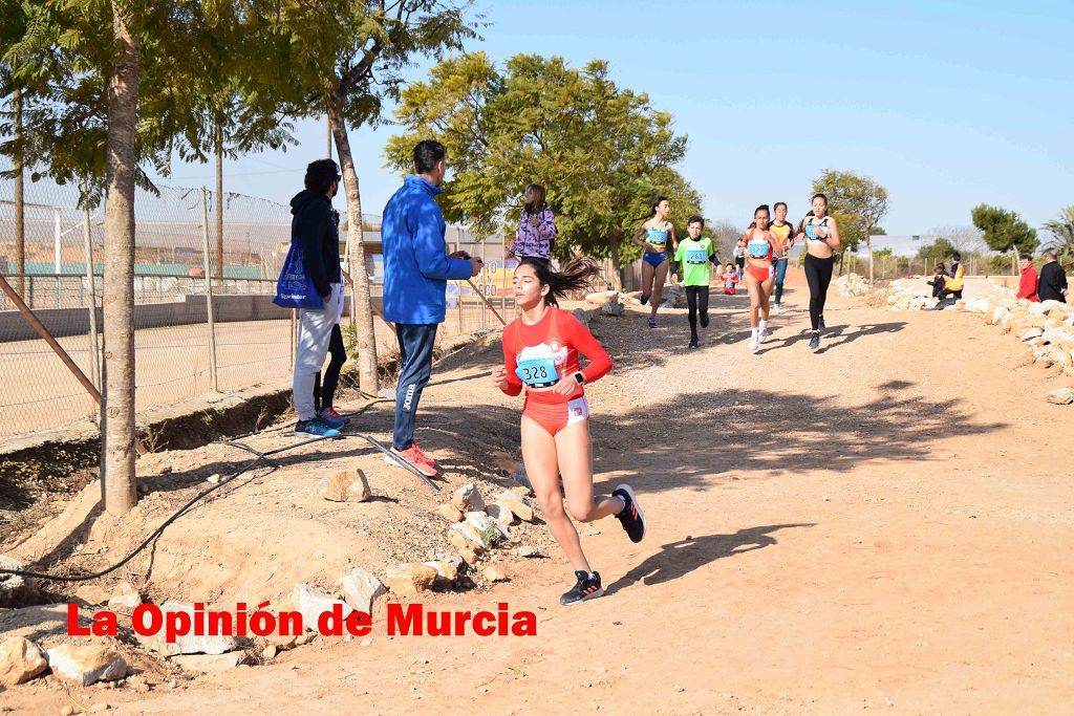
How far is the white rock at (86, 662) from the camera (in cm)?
426.6
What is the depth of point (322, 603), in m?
5.04
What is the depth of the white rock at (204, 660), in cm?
460.2
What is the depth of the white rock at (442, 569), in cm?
552.3
